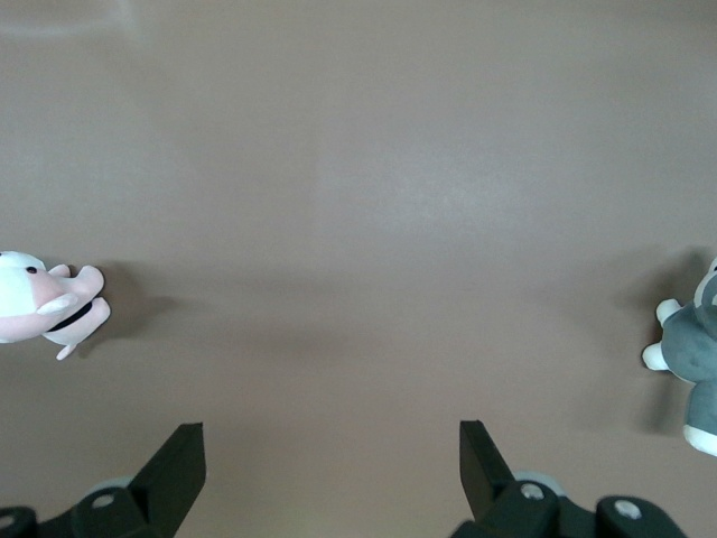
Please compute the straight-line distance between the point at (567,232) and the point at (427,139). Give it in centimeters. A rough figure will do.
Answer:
About 25 centimeters.
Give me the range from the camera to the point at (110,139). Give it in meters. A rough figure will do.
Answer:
About 0.65 meters.
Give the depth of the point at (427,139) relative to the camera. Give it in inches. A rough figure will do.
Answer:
About 25 inches.
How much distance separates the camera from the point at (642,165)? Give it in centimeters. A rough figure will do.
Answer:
About 63 centimeters.
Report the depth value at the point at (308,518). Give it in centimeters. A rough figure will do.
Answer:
About 70 centimeters.
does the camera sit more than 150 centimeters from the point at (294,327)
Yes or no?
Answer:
No.
